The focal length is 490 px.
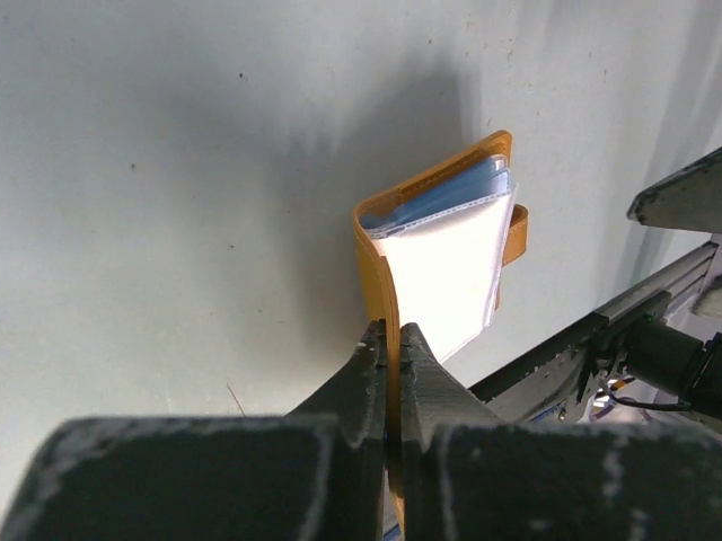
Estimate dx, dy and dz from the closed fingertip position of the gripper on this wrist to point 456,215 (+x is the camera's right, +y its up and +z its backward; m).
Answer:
(0.021, 0.038, -0.012)

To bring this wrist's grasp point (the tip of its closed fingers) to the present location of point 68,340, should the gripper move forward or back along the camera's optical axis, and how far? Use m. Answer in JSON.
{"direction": "back", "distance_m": 0.020}

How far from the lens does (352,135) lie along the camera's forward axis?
163 millimetres

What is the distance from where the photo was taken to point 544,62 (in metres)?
0.22

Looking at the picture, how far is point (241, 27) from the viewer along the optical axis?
0.13 metres

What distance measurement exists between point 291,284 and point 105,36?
8.8 centimetres

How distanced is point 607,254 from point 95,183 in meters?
0.36

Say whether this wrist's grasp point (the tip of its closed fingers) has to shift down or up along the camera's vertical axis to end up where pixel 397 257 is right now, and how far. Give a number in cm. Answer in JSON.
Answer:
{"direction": "up", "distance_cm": 2.3}

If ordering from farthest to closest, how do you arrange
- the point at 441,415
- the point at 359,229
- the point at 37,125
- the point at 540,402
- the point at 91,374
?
the point at 540,402 → the point at 359,229 → the point at 91,374 → the point at 37,125 → the point at 441,415

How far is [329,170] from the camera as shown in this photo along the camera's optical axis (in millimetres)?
163

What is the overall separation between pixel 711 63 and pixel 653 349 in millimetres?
259

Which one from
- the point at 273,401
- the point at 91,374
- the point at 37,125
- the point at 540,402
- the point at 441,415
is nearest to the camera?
the point at 441,415

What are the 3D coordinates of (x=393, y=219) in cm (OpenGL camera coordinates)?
(1.1, 1.7, -15.9)

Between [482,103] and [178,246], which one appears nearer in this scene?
[178,246]

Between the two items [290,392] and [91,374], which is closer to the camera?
[91,374]

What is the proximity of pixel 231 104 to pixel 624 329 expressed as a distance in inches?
17.41

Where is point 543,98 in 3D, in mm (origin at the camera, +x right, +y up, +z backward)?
(89, 84, -230)

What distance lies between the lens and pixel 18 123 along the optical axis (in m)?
0.11

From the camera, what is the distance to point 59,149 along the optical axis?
0.367 ft

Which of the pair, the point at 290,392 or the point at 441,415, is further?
the point at 290,392

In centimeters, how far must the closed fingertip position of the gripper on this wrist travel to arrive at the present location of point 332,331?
4.9

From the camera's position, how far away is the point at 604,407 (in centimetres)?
51.8

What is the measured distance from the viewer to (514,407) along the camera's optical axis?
0.35 m

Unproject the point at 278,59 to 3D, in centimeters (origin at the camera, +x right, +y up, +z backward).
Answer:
(-2.3, 5.9, -13.6)

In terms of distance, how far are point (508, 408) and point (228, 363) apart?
24.2 centimetres

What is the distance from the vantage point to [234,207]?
0.14 metres

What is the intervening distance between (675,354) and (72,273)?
489mm
